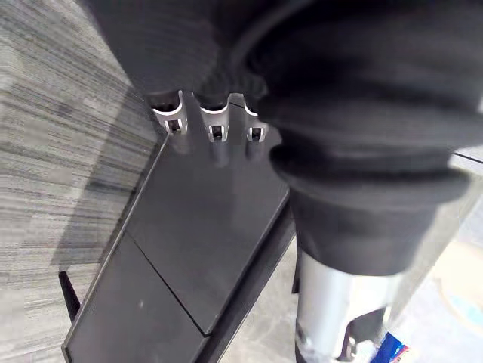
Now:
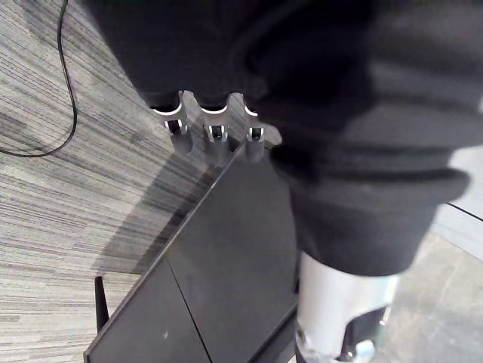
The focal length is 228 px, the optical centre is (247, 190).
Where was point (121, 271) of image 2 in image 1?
[87, 261]
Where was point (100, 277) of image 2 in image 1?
[64, 272]
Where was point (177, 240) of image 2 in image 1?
[136, 212]
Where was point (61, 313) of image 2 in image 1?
[30, 316]
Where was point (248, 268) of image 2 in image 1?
[210, 218]
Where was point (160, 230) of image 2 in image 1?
[120, 212]
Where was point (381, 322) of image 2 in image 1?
on the gripper
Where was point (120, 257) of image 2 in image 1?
[81, 247]
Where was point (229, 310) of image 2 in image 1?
[198, 262]
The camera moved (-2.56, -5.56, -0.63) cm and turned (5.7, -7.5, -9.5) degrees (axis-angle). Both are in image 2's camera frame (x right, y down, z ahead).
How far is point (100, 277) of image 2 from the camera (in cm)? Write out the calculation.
Same point in image 1: (64, 272)
Lens distortion: small
Corrected for the turn = (64, 272) rotated by (-5.7, 7.5, 9.5) degrees = (92, 262)
Shift in y = 262 − 277 = -15 px
Pixels from centre = 262 − 190 = 72 px
Depth = (focal length × move down − pixels from centre × move ahead) ÷ shift = (228 × (-5.56) − 72 × (-0.63)) ÷ (-15) = (-1267.68 − (-45.36)) ÷ (-15) = -1222.32 ÷ (-15) = 81.5 cm
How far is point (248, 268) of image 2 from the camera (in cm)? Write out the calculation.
Same point in image 1: (210, 218)
Lens distortion: small
Corrected for the turn = (210, 218) rotated by (-5.7, 7.5, 9.5) degrees = (234, 237)
Shift in y = 237 − 268 = -31 px
Pixels from centre = 237 − 190 = 47 px
Depth = (focal length × move down − pixels from centre × move ahead) ÷ shift = (228 × (-5.56) − 47 × (-0.63)) ÷ (-31) = (-1267.68 − (-29.61)) ÷ (-31) = -1238.07 ÷ (-31) = 39.9 cm
